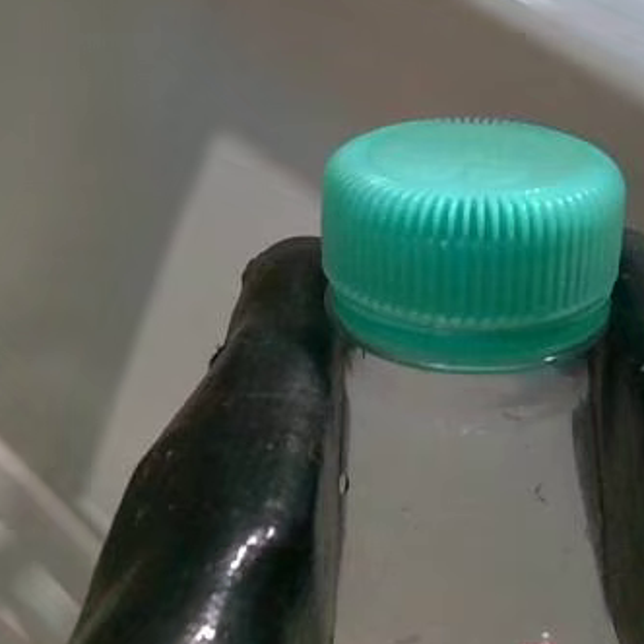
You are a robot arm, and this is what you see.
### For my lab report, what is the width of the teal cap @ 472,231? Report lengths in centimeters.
2.8 cm.

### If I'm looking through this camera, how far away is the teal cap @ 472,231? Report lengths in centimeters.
6.6 cm.

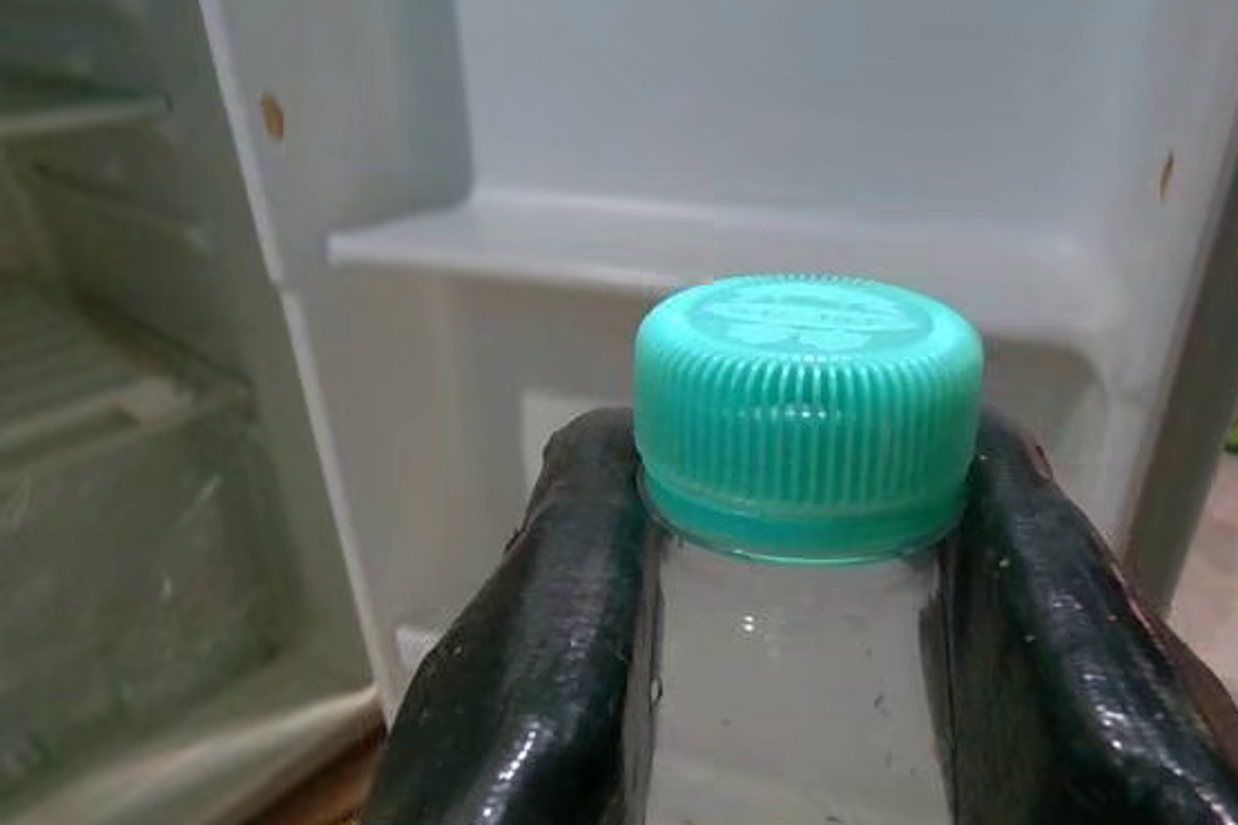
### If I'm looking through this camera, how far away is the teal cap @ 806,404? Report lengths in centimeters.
6.7 cm.

